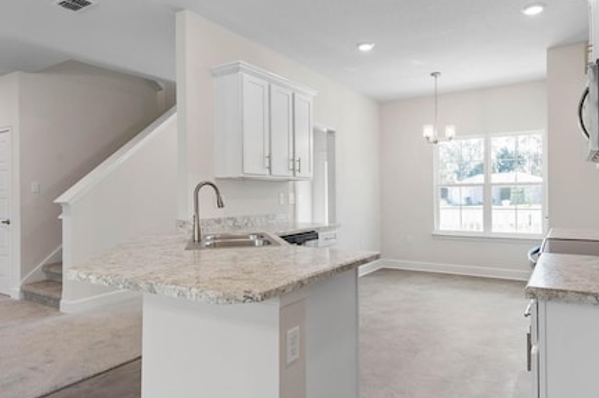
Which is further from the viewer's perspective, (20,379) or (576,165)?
(576,165)

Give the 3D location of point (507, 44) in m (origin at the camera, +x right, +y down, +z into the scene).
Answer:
(2.12, -1.57, 4.24)

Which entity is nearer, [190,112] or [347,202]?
[190,112]

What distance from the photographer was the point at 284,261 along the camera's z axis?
181 centimetres

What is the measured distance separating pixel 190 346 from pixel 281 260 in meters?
0.50

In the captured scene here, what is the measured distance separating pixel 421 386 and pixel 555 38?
3509 millimetres

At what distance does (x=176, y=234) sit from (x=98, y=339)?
4.44ft

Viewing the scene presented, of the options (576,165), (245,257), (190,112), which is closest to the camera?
(245,257)

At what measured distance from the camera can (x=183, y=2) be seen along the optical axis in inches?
129

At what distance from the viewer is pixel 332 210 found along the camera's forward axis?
18.9 feet

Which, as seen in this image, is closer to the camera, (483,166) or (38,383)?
(38,383)

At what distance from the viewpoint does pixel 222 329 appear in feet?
5.37

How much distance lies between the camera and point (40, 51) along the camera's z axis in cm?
444

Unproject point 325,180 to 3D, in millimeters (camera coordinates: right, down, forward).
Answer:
(367, -260, 5828)

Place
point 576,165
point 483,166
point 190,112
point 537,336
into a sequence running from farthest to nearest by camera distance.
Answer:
point 483,166
point 576,165
point 190,112
point 537,336

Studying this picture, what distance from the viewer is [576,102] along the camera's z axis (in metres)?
4.24

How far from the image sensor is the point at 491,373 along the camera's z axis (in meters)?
2.89

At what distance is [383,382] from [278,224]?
2.06 metres

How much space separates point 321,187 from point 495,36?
2802mm

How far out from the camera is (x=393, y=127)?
684 centimetres

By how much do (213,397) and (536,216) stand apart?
554 cm

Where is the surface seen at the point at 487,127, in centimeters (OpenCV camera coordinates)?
(273, -103, 606)

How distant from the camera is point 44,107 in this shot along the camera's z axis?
17.5 ft
